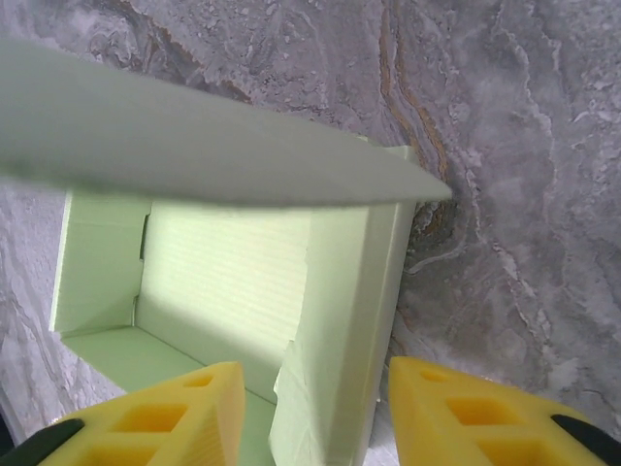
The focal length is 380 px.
Which is the far one, the surface at x=323, y=83 or the surface at x=564, y=398? Use a full sentence.
When the surface at x=323, y=83 and the surface at x=564, y=398 are compared by camera distance, the farther is the surface at x=323, y=83.

Looking at this photo, what's the depth of the surface at x=500, y=87? Use a full sentence.
By my estimate, the surface at x=500, y=87 is 11.2 centimetres from the camera.

Distance from camera: which is greater, the surface at x=263, y=423 or the surface at x=455, y=230? Use a full sentence.
Measured from the camera, the farther of the surface at x=263, y=423 and the surface at x=455, y=230 is the surface at x=263, y=423.

